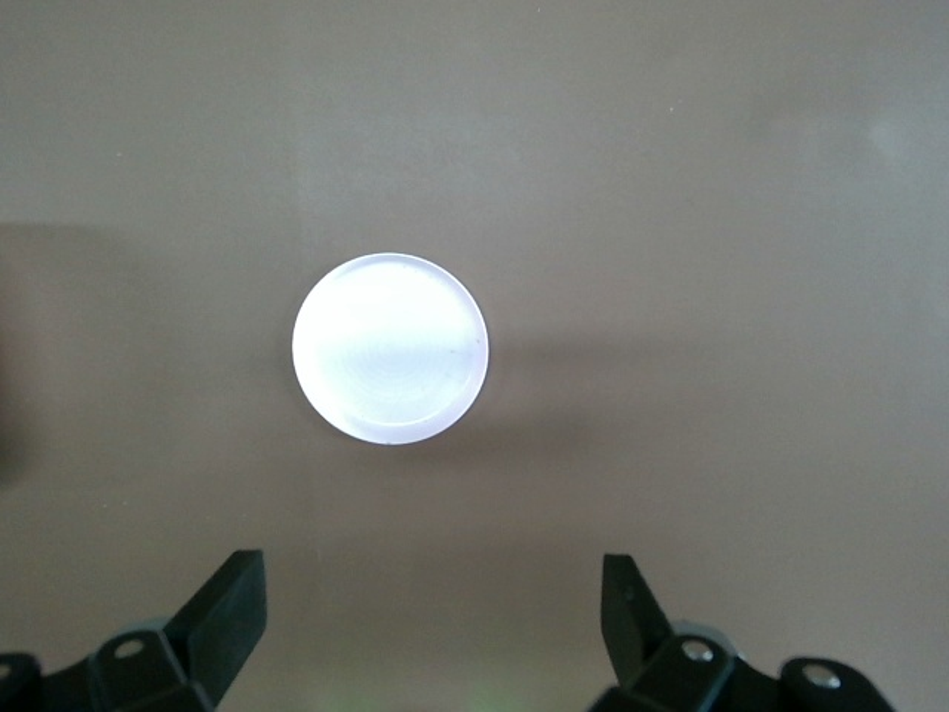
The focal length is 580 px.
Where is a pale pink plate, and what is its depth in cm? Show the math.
Location: (390, 347)
Edge pixels: (292, 348), (488, 348)
Apparent span = 488 − 292 = 196 px
Physical span ≈ 18.7 cm
Distance = focal length × physical span ÷ apparent span = 580 × 18.7 ÷ 196 = 55.3 cm
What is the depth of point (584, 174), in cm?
54.1
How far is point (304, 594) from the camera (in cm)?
61.4
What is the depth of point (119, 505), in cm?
58.5
